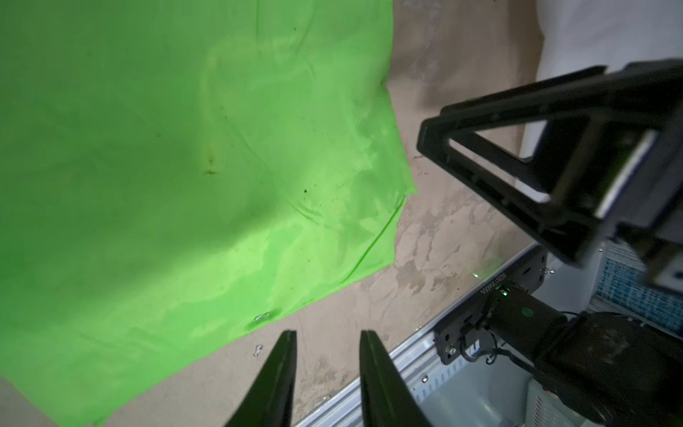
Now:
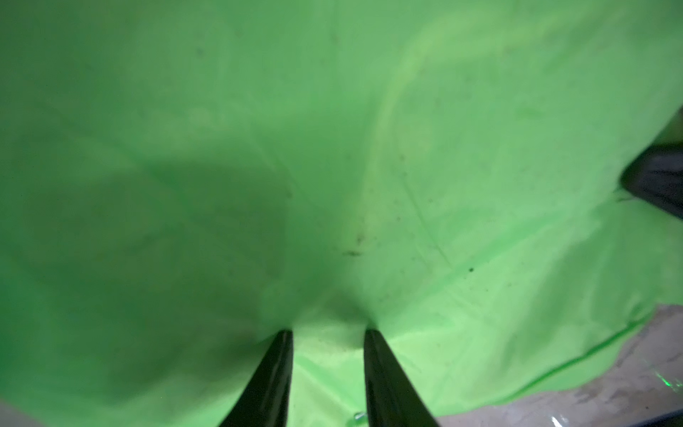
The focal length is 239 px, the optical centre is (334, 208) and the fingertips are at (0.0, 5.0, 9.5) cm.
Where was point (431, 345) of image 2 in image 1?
[296, 249]
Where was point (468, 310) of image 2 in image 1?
[313, 220]
